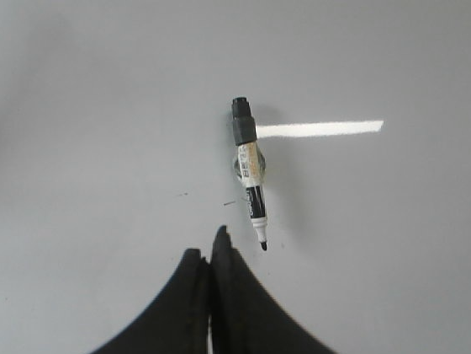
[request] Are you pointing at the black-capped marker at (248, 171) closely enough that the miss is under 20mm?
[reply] no
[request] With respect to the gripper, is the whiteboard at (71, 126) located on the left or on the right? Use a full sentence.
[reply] For alignment with the whiteboard at (71, 126), the direction of travel is left.
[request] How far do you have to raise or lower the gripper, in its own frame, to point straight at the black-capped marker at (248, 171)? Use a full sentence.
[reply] In the gripper frame, the vertical correction needed to align with the black-capped marker at (248, 171) is 44mm down.
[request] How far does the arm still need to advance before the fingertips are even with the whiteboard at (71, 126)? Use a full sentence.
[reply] The remaining forward travel before the fingers are even with the whiteboard at (71, 126) is 279mm.
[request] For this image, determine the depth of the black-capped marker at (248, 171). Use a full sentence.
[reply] The black-capped marker at (248, 171) is at a depth of 361mm.
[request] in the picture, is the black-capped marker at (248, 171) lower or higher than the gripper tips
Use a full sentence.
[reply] The black-capped marker at (248, 171) is higher in the picture.
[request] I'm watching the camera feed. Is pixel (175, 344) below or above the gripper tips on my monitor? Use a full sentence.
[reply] In the photo, pixel (175, 344) is below the gripper tips.
